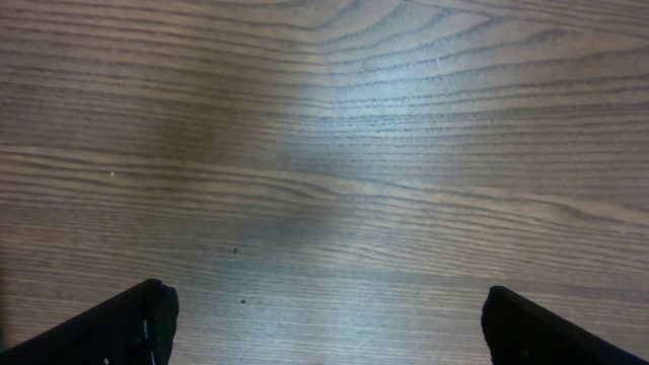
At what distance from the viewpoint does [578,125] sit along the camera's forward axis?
0.244 meters

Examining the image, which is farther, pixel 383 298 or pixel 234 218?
pixel 383 298

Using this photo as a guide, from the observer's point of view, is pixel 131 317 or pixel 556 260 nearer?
pixel 131 317

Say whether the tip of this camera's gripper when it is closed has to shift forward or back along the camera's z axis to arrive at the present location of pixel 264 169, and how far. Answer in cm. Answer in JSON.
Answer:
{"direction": "forward", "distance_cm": 13.8}

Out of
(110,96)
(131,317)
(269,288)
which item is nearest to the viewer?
(131,317)

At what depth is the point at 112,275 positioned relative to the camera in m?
0.241

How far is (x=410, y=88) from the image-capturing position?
230mm

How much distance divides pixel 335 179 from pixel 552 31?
7.29 inches

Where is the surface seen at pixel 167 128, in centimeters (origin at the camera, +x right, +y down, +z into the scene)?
(-10.8, -3.8, 22.3)

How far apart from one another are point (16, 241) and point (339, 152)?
237 millimetres

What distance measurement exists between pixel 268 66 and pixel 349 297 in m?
0.181

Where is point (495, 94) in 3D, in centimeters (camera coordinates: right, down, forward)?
(12.2, -6.4, 23.5)

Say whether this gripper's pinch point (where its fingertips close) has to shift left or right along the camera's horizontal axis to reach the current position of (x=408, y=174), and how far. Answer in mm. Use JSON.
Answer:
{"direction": "right", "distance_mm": 61}

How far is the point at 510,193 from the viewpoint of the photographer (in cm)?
25.1

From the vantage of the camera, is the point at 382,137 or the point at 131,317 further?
the point at 382,137

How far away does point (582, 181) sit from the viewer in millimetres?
254

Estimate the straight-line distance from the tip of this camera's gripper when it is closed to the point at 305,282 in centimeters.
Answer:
16.4

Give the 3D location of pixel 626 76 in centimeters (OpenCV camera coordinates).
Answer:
(22.1, -7.9, 24.0)

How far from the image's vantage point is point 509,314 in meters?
0.082

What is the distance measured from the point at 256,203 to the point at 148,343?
154 mm

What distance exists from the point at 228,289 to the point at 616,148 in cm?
31.5

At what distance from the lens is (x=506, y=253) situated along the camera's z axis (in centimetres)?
26.1

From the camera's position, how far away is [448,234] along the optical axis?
25.4 cm

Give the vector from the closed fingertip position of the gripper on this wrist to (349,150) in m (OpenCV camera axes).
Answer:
(0.018, -0.057, 0.140)

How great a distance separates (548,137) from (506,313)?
21.2 cm

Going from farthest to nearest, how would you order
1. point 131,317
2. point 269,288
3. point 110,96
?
point 269,288
point 110,96
point 131,317

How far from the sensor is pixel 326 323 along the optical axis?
0.858 feet
